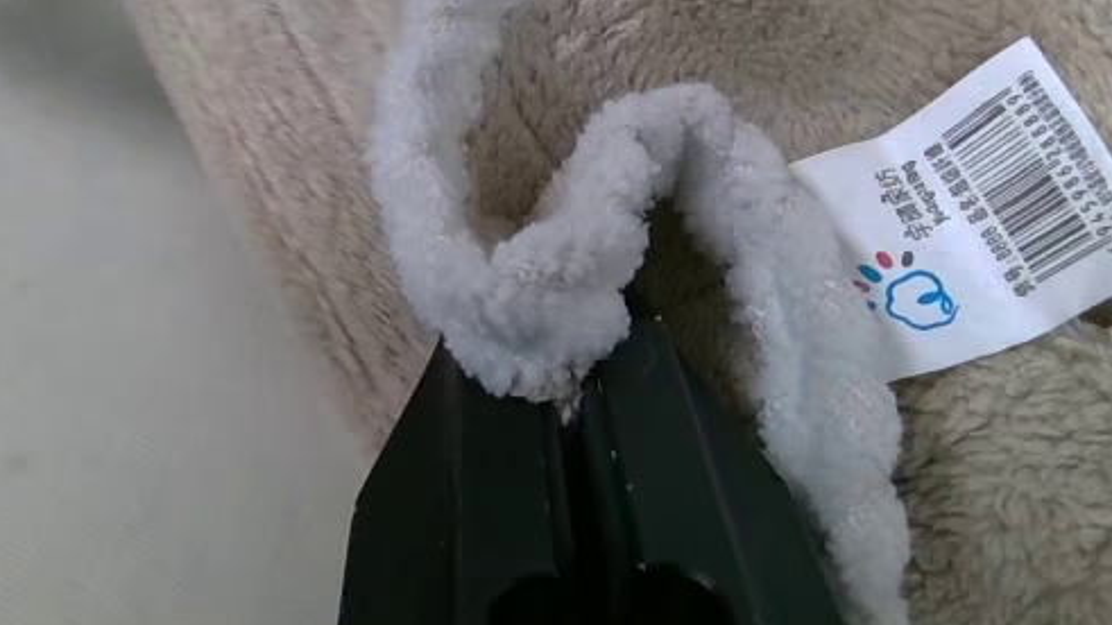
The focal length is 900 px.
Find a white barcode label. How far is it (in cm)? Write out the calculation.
Location: (995, 195)
Endpoints: (927, 105), (1045, 332)
Span in pixels = √((1045 − 927)² + (332 − 105)²) = 256 px
Real span ≈ 2.7 cm
Distance = focal length × real span / span in pixels = 900 × 2.7 / 256 = 9.5 cm
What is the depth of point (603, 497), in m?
0.064
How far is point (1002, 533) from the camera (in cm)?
7.8
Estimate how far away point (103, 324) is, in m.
0.133
